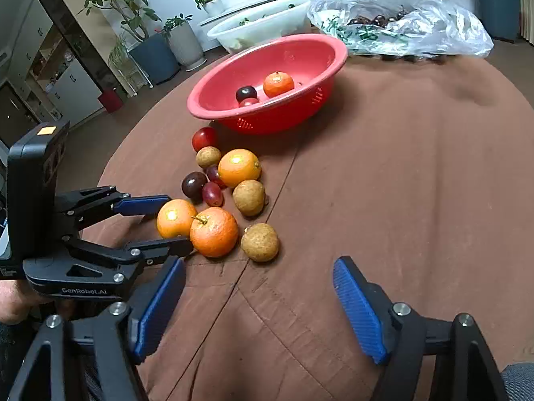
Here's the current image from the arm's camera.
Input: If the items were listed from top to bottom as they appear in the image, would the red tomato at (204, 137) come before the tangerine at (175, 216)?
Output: Yes
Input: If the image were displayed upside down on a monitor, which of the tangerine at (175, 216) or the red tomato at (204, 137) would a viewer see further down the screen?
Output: The red tomato
